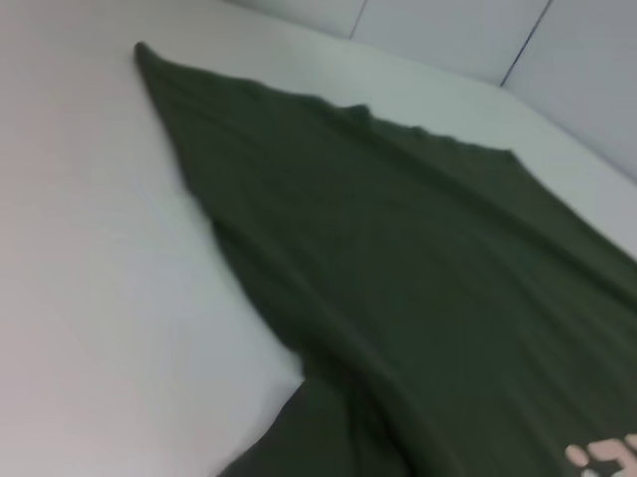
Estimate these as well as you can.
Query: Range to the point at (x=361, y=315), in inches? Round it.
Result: It's about 15in away.
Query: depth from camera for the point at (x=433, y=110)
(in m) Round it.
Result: It's roughly 0.90m from the lens.
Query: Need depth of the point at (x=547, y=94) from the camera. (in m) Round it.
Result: Approximately 1.14m.
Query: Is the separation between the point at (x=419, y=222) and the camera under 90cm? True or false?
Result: True
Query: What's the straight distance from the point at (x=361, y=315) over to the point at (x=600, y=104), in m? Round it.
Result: About 0.87m, straight-line.
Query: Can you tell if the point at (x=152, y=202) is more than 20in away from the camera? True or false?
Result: False
